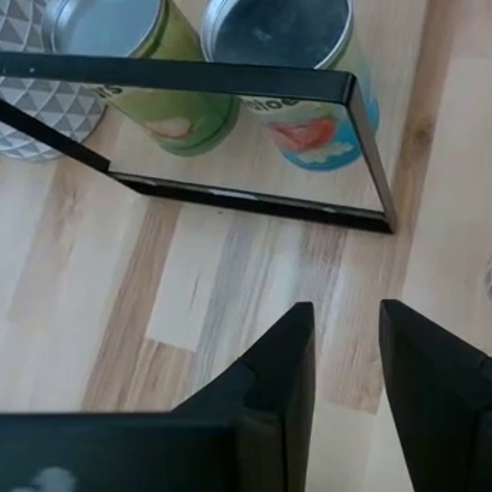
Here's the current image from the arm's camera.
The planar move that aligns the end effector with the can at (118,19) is 4.0 inches to the left and 3.2 inches up.
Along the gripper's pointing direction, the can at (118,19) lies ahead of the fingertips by 6.0 inches.
